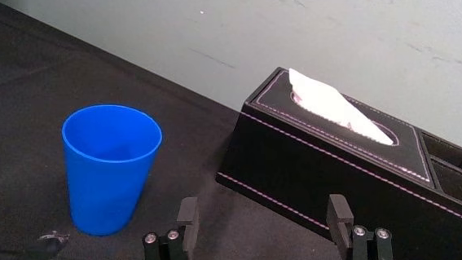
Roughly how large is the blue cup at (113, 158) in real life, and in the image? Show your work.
True size ≈ 9.5 cm
Edges: (108, 104), (121, 229)
Size in pixels = √((121 - 108)² + (229 - 104)²) = 126 px
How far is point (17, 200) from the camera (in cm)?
23.9
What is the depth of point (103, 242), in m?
0.233
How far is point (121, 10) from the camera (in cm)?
75.4
